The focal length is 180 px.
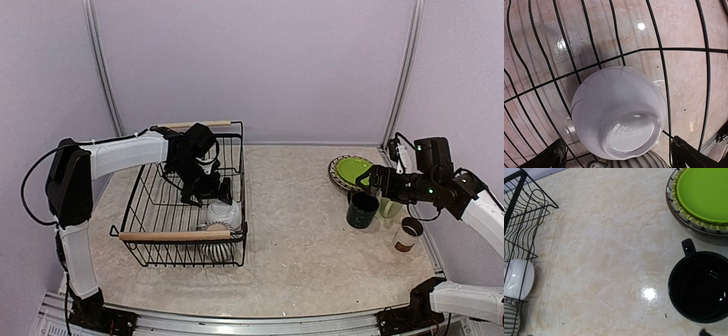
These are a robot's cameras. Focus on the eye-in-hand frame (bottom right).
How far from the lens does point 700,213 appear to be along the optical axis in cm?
27.0

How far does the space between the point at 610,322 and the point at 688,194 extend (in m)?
0.270

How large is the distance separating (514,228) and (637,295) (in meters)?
0.517

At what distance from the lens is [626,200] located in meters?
0.411

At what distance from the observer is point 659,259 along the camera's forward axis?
323 millimetres

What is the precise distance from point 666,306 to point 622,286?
0.092 metres

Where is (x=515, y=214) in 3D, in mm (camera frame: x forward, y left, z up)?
(633, 381, 145)

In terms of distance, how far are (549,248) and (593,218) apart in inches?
5.78

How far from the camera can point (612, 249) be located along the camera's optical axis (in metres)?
0.376

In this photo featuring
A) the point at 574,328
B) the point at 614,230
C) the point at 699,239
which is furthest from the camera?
the point at 614,230

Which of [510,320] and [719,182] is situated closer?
[719,182]

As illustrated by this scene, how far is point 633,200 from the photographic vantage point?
1.321 ft

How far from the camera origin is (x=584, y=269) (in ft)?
1.278

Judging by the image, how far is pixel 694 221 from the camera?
27.4cm

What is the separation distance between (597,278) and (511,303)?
260 mm

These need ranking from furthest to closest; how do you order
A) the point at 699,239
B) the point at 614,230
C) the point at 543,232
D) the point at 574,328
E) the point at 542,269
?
1. the point at 543,232
2. the point at 542,269
3. the point at 614,230
4. the point at 574,328
5. the point at 699,239

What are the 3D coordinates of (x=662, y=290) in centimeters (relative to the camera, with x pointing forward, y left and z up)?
(30.0, -8.3, -6.7)

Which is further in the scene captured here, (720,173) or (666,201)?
(666,201)

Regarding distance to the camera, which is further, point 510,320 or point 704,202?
point 510,320

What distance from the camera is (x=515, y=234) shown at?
544 mm

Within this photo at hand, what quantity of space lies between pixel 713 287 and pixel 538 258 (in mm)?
428

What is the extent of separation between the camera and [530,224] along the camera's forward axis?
0.555 meters

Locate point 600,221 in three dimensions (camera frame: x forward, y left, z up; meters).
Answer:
(0.421, 0.033, 0.072)
